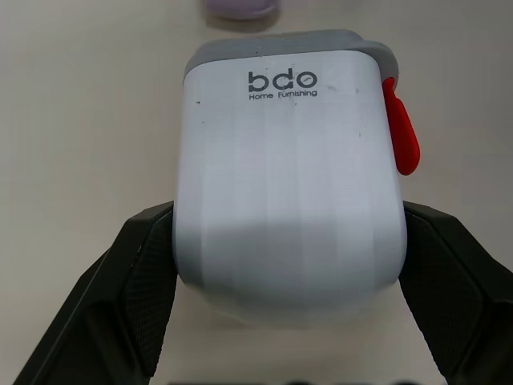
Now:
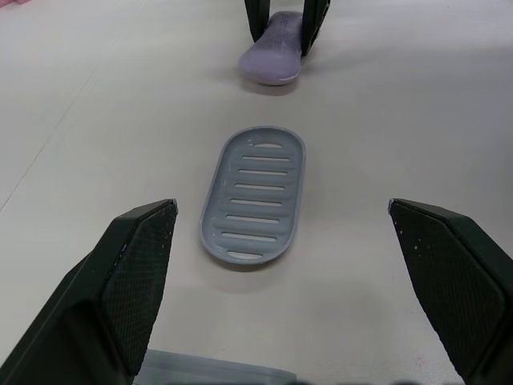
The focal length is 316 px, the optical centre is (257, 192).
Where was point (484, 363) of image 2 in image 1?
on the gripper
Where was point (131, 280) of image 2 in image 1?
on the gripper
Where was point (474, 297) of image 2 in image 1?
on the gripper
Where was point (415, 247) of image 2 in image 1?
on the gripper
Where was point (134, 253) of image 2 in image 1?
on the gripper
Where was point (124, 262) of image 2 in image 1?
on the gripper
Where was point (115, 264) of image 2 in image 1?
on the gripper
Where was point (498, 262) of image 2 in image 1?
on the gripper
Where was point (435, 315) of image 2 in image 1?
on the gripper
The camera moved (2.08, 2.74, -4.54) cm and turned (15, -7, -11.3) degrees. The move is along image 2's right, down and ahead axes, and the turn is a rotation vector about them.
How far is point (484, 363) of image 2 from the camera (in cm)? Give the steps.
Same point in image 1: it moves with the camera, so can't triangulate
Estimated depth: about 6.2 cm
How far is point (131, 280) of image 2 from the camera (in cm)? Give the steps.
Same point in image 1: it moves with the camera, so can't triangulate
Estimated depth: about 6.8 cm
